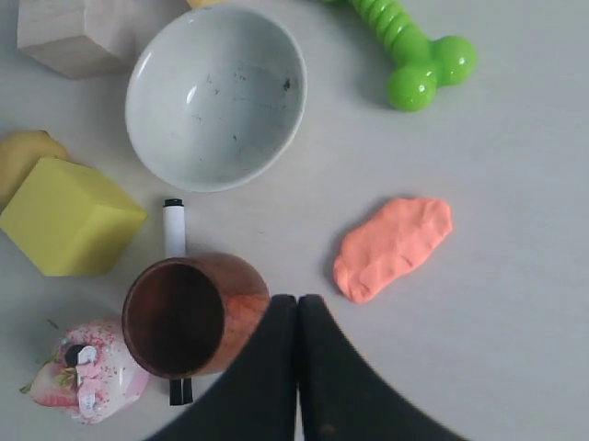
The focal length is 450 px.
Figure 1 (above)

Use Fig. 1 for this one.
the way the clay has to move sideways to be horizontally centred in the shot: left.
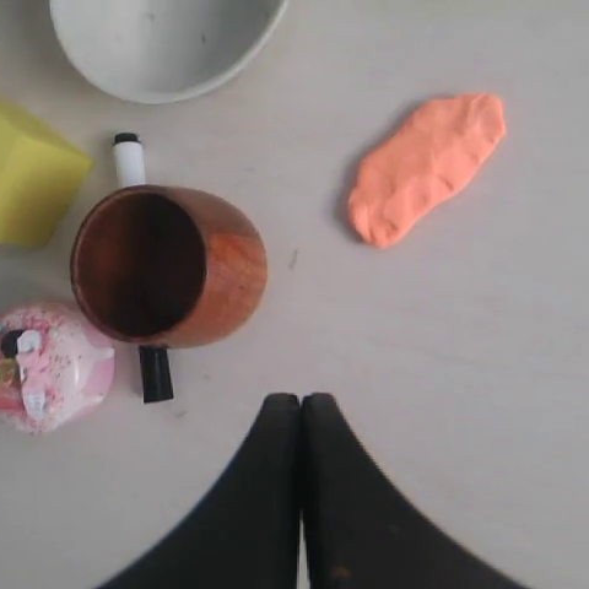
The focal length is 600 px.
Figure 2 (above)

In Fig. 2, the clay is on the right.
